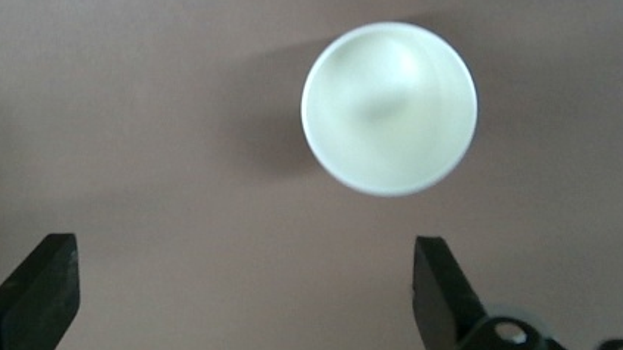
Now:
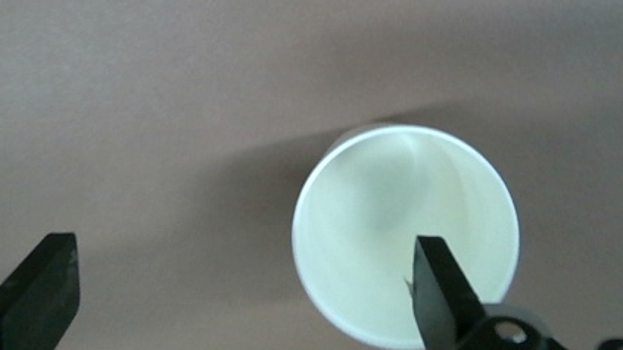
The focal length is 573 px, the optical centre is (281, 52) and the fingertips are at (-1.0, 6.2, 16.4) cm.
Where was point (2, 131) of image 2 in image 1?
[54, 40]
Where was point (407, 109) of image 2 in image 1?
[396, 17]
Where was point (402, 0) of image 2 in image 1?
out of view
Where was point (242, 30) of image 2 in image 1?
out of view
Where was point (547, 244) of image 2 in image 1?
[510, 128]
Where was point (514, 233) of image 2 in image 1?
[476, 106]
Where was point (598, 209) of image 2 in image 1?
[558, 102]
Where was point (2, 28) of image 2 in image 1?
out of view
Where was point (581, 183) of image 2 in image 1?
[543, 80]
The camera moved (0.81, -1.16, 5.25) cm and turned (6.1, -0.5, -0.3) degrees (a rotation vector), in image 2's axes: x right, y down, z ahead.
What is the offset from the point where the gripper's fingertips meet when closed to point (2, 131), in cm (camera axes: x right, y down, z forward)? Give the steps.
Match in image 1: (54, 40)
Lens distortion: small
Without the rotation = (54, 40) rotated by (-6.1, 0.5, 0.3) degrees = (59, 100)
Parallax in x = 59 − 2 = 57 px
Pixels from centre = 59 − 281 = -222 px
Depth = (focal length × move right − pixels from centre × move ahead) / parallax = (573 × 0.81 − (-222) × 5.25) / 57 = (464.13 − (-1165.5)) / 57 = 1629.63 / 57 = 28.6 cm
Right of the camera ≈ -14.1 cm
Down from the camera ≈ 4.0 cm
From the fingertips = (right, down, depth) − fingertips = (-14.1, 4.0, 28.6) − (-1.0, 6.2, 16.4) = (-13.1, -2.2, 12.2) cm
Would the fingertips close on that exact spot? no
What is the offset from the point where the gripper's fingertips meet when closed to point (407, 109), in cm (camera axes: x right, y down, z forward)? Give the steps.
Match in image 1: (396, 17)
Lens distortion: small
Without the rotation = (396, 17) rotated by (-6.1, 0.5, 0.3) degrees = (401, 79)
Parallax in y = 79 − 109 = -30 px
Pixels from centre = 79 − 52 = 27 px
Depth = (focal length × move down − pixels from centre × move ahead) / parallax = (573 × (-1.16) − 27 × 5.25) / (-30) = (-664.68 − 141.75) / (-30) = -806.43 / (-30) = 26.9 cm
Right of the camera = (x − centre x) × depth / focal length = (407 − 281) × 26.9 / 573 = 5.9 cm
Down from the camera = (y − centre y) × depth / focal length = (109 − 52) × 26.9 / 573 = 2.7 cm
From the fingertips = (right, down, depth) − fingertips = (5.9, 2.7, 26.9) − (-1.0, 6.2, 16.4) = (6.9, -3.5, 10.5) cm
Would the fingertips close on that exact spot? no
